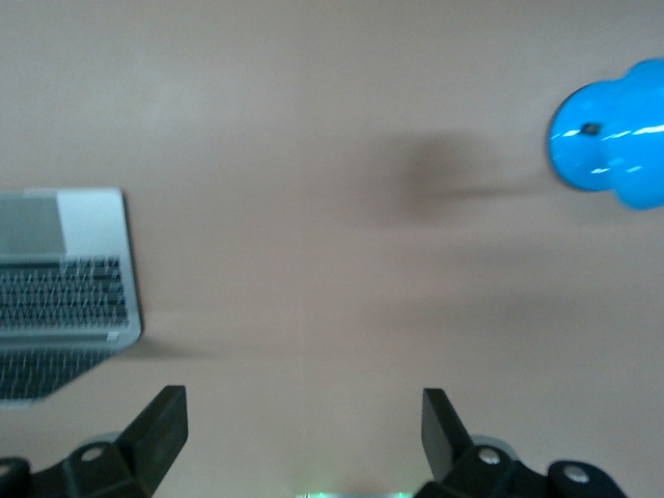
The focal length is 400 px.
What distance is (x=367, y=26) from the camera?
491 millimetres

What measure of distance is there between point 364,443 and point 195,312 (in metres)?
0.33

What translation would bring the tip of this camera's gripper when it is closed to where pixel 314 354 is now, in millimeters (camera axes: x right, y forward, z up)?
(-18, 425, -92)

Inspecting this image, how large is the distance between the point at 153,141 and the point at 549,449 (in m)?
0.75

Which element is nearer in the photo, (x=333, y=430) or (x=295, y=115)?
(x=295, y=115)

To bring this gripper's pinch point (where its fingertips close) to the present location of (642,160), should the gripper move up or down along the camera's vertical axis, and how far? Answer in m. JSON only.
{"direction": "up", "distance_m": 0.127}

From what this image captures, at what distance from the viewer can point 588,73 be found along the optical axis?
506 millimetres

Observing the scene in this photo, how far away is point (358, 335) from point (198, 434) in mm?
295

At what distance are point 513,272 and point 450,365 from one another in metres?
0.16

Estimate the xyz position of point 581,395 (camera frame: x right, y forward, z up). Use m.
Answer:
(0.379, 0.611, -0.223)

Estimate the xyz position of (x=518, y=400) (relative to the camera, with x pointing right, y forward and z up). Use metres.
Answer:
(0.282, 0.611, -0.231)

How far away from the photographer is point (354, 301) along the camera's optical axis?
1.875 feet

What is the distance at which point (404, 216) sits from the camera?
1.787 feet

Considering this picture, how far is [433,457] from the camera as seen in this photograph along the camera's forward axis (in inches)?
5.09

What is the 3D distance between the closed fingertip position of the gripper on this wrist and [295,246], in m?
0.40

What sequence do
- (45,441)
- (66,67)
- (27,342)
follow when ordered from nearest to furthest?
(66,67), (27,342), (45,441)

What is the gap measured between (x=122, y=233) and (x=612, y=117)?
0.55 metres

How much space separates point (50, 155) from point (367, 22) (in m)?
0.44

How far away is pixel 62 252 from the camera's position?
540 mm

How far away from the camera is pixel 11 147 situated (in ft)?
1.70

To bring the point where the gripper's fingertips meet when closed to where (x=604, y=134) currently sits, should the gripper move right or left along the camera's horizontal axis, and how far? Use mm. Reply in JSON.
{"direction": "right", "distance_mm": 218}

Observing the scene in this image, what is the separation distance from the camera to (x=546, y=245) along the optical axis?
0.56 metres

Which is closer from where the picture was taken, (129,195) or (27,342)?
(129,195)

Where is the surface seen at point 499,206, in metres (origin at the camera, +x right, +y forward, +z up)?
(0.224, 0.544, 0.059)

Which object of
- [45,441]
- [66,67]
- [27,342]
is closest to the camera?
[66,67]

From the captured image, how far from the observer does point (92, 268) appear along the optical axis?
1.792 ft

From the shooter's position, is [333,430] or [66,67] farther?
[333,430]
